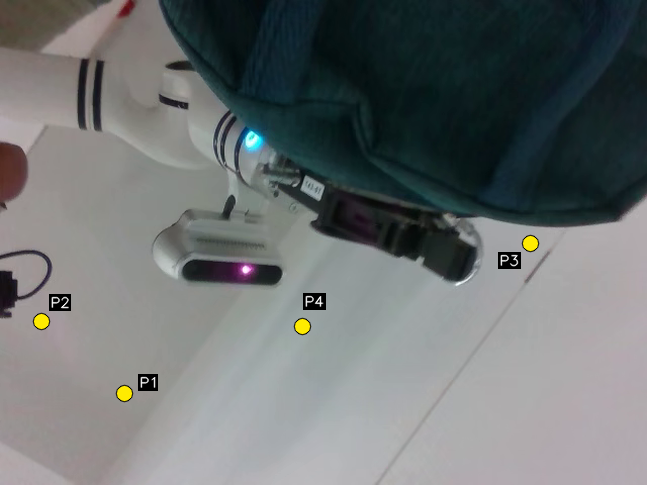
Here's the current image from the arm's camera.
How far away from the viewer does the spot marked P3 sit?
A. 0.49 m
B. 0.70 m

B

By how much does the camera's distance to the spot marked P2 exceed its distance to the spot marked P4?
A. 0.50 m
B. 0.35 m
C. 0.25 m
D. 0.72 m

A

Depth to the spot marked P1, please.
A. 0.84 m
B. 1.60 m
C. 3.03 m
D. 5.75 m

B

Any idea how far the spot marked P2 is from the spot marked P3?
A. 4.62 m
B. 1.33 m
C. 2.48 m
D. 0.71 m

B

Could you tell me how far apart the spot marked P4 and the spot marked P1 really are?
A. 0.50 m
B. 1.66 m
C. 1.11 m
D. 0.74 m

D

